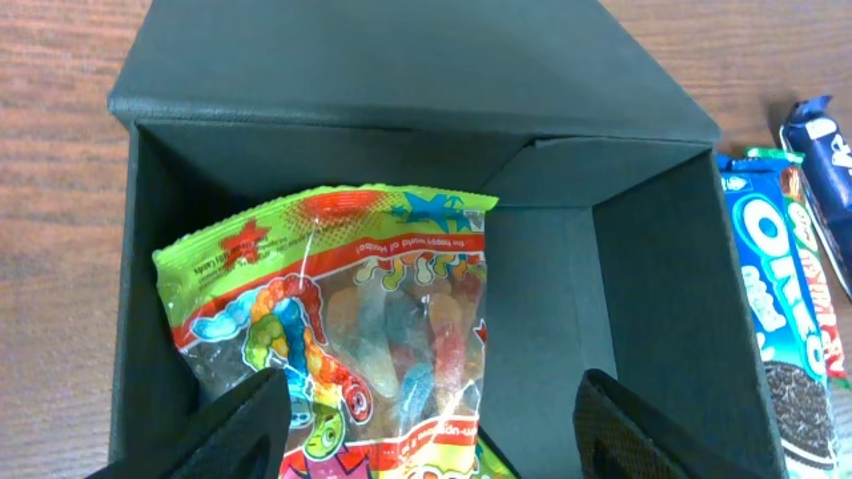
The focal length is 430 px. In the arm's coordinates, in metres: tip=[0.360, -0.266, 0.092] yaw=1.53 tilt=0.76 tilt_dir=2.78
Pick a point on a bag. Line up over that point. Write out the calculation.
Bag: pixel (361, 313)
Spot straight below the gripper: (373, 376)
Offset right in the picture ≈ -0.005 m
Offset up in the picture ≈ 0.023 m
Picture right, in the arm's axes = (cos(yaw), sin(yaw)) = (cos(1.53), sin(1.53)) = (0.041, 0.999)
Picture up, in the arm's axes = (-sin(yaw), cos(yaw)) = (-0.999, 0.041)
Move = offset right × picture right + offset up × picture up = -0.005 × (0.041, 0.999) + 0.023 × (-0.999, 0.041) = (-0.023, -0.004) m
New position = tip + move = (0.360, -0.266) + (-0.023, -0.004) = (0.337, -0.270) m
Distance to move = √((-0.023)² + (-0.004)²) = 0.023 m
Lined up already (within 0.02 m)? 0.023 ≥ 0.02, so no
